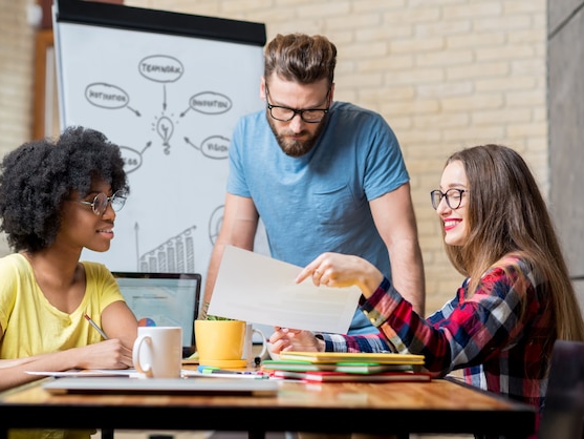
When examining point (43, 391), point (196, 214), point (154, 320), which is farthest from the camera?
point (196, 214)

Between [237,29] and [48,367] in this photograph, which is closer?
[48,367]

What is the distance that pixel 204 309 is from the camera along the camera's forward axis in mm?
2009

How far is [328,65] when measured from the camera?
86.0 inches

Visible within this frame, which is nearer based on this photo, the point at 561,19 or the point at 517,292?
the point at 517,292

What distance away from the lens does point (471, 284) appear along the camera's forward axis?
1.64 metres

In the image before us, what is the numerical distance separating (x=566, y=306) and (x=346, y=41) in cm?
324

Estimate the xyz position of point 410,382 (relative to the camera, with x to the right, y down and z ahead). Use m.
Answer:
(0.19, 0.27, 1.37)

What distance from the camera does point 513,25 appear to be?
4283mm

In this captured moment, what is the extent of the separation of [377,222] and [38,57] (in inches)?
160

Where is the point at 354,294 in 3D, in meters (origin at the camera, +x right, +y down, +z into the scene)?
(0.11, 0.13, 1.45)

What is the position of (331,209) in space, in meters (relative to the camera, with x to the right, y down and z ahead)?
(0.11, -0.03, 2.35)

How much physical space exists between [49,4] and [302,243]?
158 inches

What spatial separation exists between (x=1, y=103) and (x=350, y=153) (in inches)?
149

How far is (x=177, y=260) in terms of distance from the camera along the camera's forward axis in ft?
9.95

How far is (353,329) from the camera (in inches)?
90.2

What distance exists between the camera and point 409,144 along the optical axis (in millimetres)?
4420

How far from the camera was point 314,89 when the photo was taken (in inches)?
84.2

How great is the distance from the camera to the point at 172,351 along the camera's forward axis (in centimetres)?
132

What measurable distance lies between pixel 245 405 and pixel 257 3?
3997 mm

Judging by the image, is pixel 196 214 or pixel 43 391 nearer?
pixel 43 391

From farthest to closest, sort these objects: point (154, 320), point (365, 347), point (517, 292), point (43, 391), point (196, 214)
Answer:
point (196, 214), point (154, 320), point (365, 347), point (517, 292), point (43, 391)

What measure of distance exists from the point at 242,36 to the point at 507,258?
193 cm
